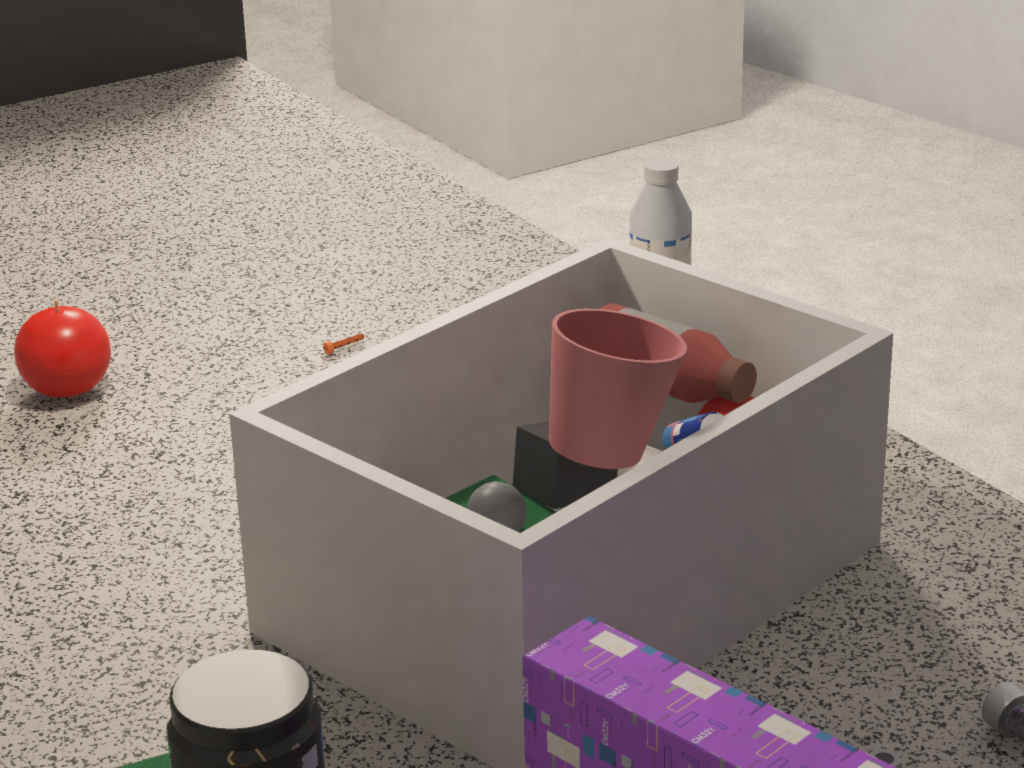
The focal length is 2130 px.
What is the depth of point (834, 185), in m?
4.118
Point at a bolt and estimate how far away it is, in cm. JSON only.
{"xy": [341, 343], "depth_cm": 185.4}
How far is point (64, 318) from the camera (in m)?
1.759
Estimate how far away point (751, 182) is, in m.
4.142
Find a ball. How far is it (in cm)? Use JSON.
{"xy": [499, 504], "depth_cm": 139.8}
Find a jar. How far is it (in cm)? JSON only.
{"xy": [245, 714], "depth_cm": 114.3}
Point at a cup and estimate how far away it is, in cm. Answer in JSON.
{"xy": [607, 388], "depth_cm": 137.2}
